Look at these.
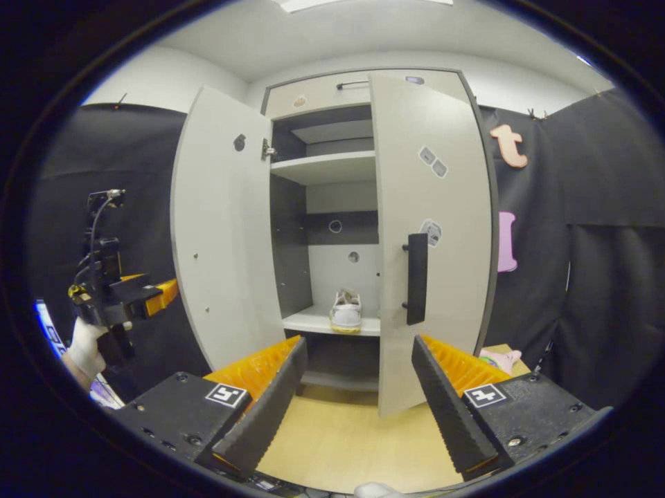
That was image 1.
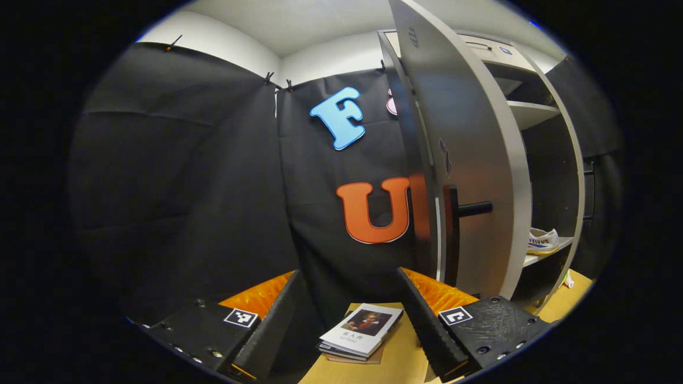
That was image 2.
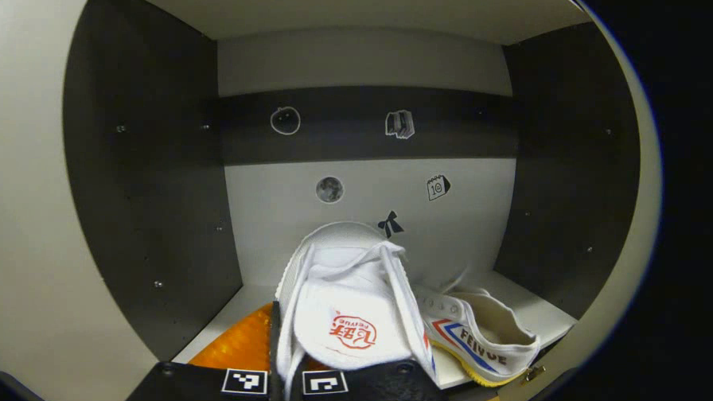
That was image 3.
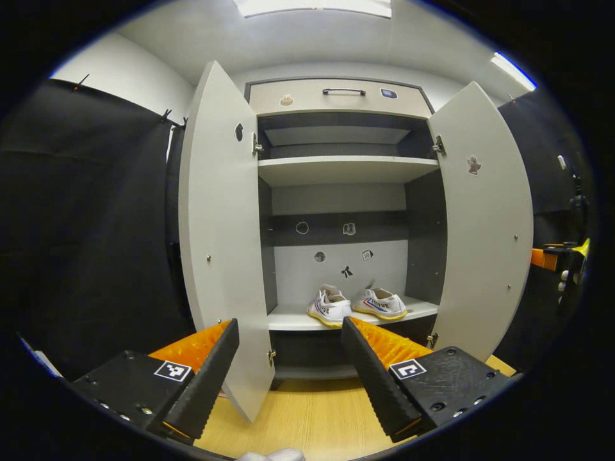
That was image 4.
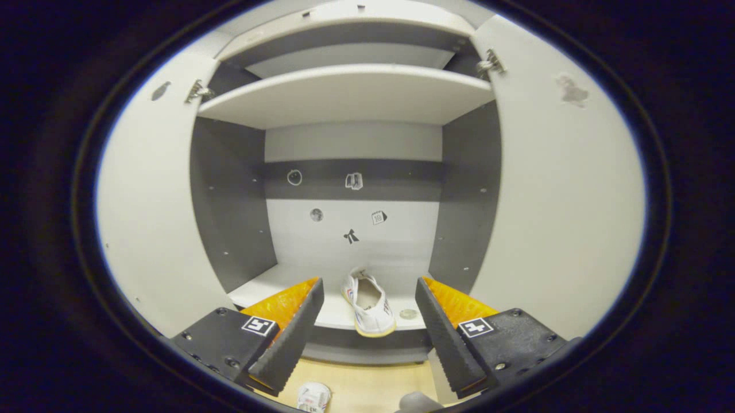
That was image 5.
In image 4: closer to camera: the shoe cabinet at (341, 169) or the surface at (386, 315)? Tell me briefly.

The nearer one is the surface at (386, 315).

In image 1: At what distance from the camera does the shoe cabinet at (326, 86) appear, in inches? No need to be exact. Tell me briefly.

It's about 17 inches away.

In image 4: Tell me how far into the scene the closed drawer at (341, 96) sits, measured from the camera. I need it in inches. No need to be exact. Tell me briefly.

The depth is 16 inches.

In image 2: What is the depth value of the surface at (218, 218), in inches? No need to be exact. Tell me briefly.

23 inches or so.

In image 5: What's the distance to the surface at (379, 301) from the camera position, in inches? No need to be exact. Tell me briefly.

10 inches from the camera.

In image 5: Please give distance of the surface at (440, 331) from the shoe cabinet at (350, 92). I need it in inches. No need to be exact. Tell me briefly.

Estimated: 14 inches.

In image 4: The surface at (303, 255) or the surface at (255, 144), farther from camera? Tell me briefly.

The surface at (303, 255).

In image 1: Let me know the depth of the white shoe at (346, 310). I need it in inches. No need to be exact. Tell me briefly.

Maybe 19 inches.

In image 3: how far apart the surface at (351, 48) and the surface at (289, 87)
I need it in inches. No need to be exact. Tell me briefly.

It's about 3 inches.

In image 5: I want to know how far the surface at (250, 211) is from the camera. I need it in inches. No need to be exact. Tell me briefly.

The depth is 16 inches.

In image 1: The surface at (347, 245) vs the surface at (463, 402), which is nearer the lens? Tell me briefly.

The surface at (463, 402) is nearer.

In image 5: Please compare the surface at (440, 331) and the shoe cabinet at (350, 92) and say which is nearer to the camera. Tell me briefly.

Closer: the surface at (440, 331)

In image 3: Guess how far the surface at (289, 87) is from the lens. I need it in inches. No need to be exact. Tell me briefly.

About 9 inches.

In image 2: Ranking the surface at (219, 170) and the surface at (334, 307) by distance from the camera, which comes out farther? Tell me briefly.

The more distant is the surface at (334, 307).

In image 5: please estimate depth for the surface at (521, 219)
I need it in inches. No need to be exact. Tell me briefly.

Depth: 6 inches.

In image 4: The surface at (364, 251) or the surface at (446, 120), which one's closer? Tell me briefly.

Pretty sure it's the surface at (446, 120).

